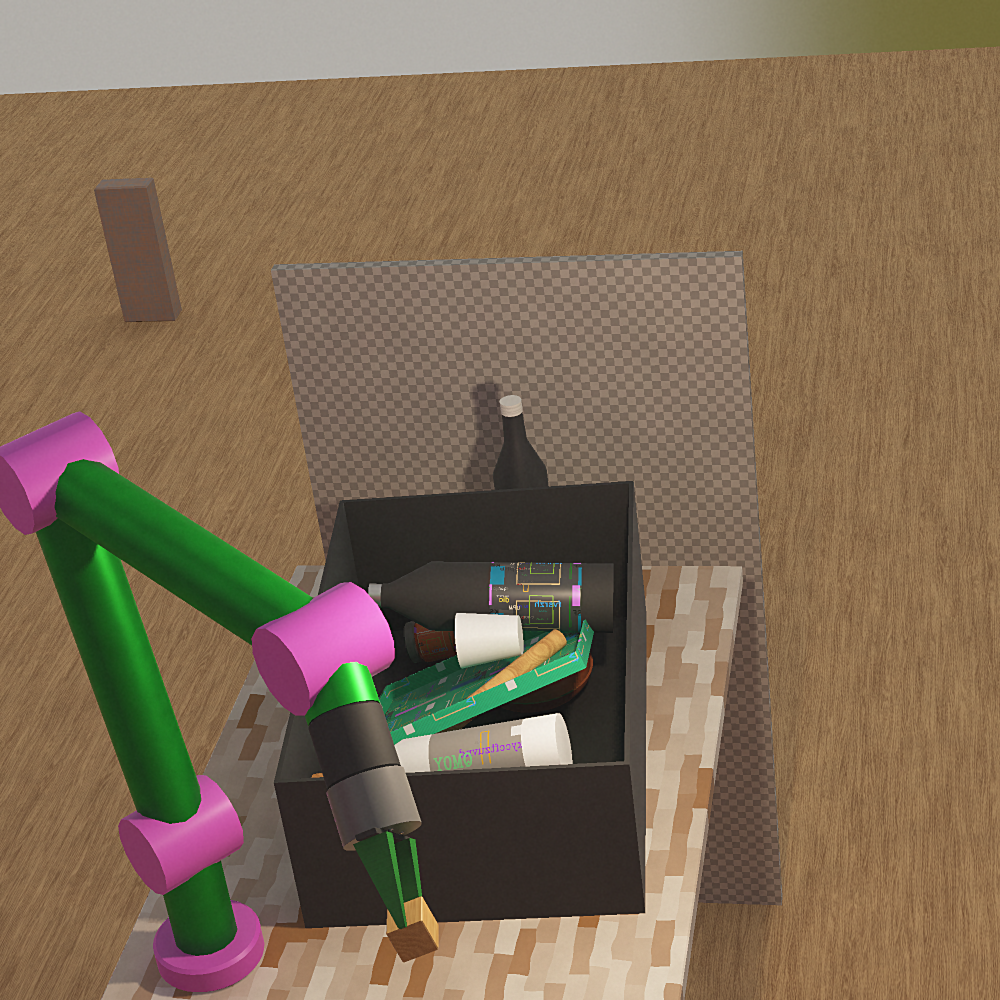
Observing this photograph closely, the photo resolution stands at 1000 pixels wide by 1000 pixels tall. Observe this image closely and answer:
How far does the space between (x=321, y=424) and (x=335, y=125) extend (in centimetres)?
382.4

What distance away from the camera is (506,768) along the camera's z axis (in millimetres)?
2372

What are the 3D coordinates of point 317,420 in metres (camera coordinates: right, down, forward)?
(-0.276, -0.120, 3.234)

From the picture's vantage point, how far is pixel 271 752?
9.212ft

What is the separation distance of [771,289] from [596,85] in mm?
1646

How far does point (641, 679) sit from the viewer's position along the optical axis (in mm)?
2724

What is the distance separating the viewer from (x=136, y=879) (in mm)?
3841

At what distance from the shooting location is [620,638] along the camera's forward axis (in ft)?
9.613

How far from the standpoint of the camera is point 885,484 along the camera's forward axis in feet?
15.342

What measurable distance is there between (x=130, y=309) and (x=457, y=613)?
3.352 m

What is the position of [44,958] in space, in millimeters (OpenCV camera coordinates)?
(-787, 792, 3691)

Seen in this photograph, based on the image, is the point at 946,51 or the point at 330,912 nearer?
the point at 330,912

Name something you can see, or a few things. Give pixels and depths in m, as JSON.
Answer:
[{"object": "cup", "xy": [487, 638], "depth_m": 2.617}, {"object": "block", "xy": [415, 931], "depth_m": 1.984}]

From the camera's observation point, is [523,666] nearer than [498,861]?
No

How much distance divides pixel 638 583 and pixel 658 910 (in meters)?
0.499

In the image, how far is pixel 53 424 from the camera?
7.287 ft

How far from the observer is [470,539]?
9.578 ft
